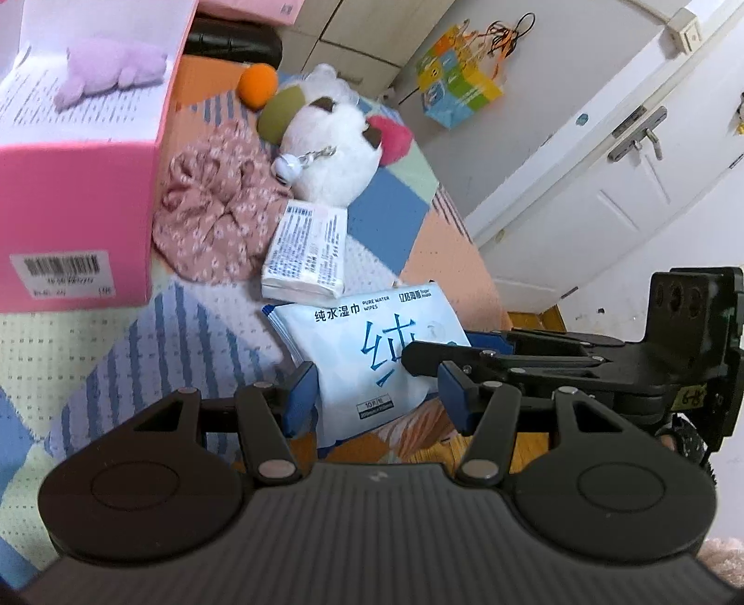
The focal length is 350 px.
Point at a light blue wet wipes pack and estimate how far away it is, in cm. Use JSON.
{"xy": [372, 353], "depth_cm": 18.5}
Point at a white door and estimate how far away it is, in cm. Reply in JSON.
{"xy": [604, 163], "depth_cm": 71.7}
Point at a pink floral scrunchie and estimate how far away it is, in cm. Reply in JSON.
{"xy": [214, 218], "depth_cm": 17.8}
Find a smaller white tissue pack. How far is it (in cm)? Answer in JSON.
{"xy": [306, 253], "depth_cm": 19.0}
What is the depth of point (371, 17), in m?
0.856
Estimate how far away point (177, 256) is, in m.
0.166
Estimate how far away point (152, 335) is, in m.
0.153
